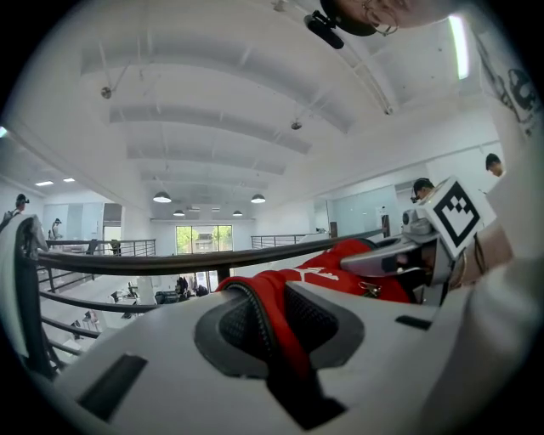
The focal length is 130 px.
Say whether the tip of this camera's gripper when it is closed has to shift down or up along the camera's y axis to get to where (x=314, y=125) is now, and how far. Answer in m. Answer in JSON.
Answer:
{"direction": "up", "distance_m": 2.472}

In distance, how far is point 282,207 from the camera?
5.566m

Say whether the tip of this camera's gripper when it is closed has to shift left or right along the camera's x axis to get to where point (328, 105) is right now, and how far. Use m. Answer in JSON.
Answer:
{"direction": "right", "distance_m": 1.222}

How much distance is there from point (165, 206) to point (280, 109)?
6.873 metres

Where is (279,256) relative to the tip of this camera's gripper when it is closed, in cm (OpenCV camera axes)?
(2.6, 16.4, 59.0)

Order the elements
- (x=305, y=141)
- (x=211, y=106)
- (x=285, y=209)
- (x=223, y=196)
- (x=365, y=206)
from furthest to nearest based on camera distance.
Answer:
(x=223, y=196)
(x=285, y=209)
(x=365, y=206)
(x=305, y=141)
(x=211, y=106)

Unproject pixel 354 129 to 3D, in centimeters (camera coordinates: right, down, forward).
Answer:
(210.1, -229.3, 261.9)

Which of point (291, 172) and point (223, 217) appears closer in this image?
point (291, 172)

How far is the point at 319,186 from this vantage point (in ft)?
12.618

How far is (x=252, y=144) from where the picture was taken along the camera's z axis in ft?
11.716

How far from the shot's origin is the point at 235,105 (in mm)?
2214

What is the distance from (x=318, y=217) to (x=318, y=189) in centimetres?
208.0

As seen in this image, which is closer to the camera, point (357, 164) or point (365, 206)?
point (357, 164)

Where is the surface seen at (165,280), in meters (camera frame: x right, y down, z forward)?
(-6.200, 3.653, 5.636)

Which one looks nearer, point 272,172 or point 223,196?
point 272,172

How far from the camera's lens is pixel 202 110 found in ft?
7.075

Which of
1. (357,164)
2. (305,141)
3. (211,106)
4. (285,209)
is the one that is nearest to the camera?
(211,106)

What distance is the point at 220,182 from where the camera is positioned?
516.8 centimetres

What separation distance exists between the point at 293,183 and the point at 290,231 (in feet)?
6.431

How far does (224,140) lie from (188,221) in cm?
493.5

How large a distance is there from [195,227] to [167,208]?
1.818 meters

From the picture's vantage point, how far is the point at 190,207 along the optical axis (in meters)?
5.954

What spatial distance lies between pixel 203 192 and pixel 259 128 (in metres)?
4.236

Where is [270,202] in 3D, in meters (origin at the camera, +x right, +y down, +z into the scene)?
(-0.120, -0.733, 6.259)

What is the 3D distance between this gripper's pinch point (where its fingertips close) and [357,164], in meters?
3.645

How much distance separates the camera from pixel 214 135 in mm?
2995

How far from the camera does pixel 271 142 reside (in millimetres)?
3346
